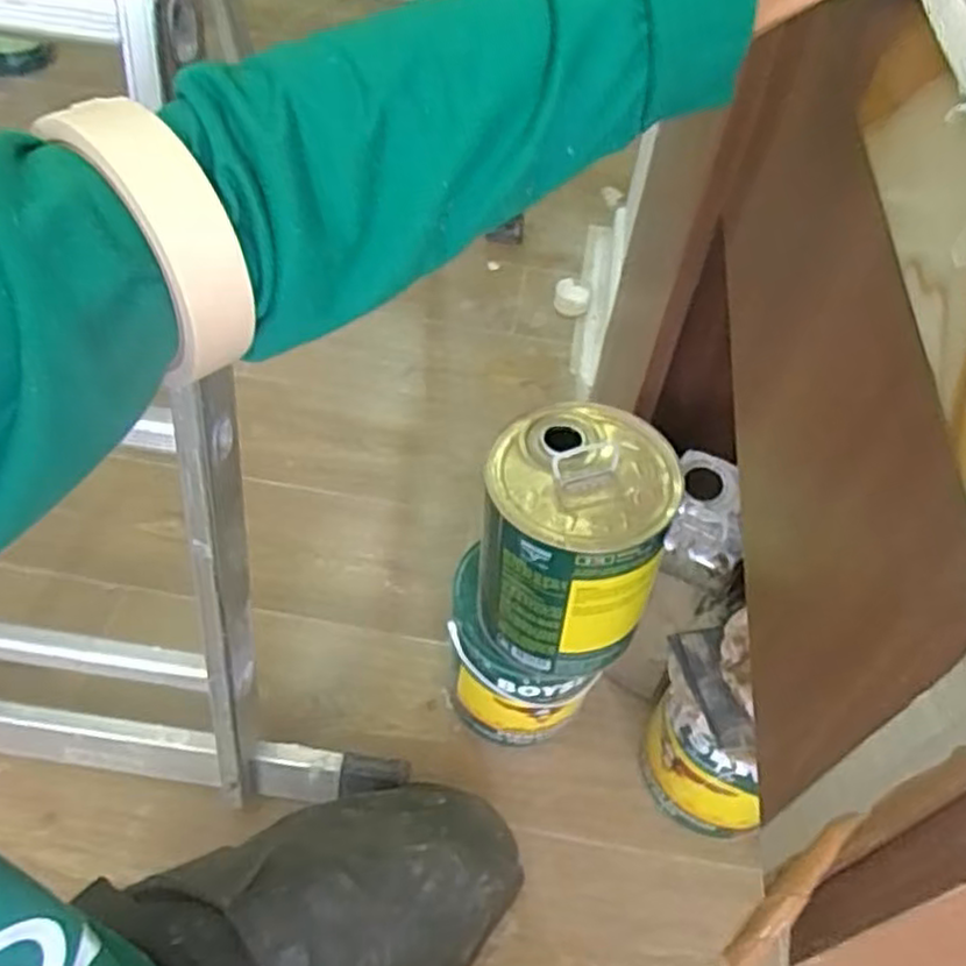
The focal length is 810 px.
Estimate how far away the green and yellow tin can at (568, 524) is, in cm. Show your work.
Opposite edges: (579, 402), (579, 678)
Real size ~ 25.2 cm
Size in pixels = 678 - 402 = 276 px
Distance = focal length * real size / size in pixels = 810 * 25.2 / 276 = 74.0 cm
